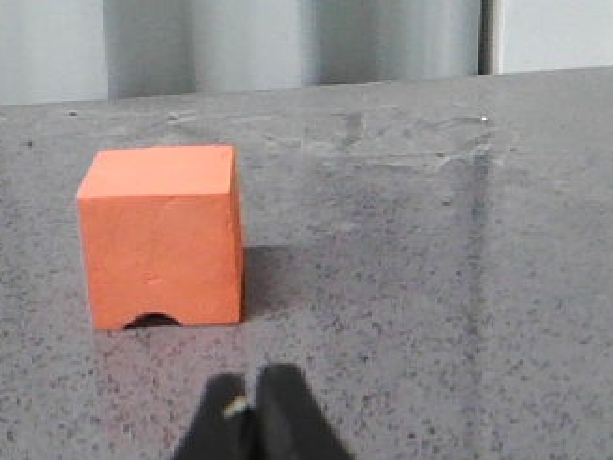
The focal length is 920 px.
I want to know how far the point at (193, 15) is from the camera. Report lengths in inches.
approximately 27.9 in

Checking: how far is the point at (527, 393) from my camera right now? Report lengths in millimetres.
approximately 335 mm

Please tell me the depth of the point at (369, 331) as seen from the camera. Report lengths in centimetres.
approximately 37.7 cm

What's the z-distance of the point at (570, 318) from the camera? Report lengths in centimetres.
approximately 38.3 cm

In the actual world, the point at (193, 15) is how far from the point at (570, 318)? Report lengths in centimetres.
approximately 43.0 cm

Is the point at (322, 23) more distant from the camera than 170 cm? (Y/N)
N

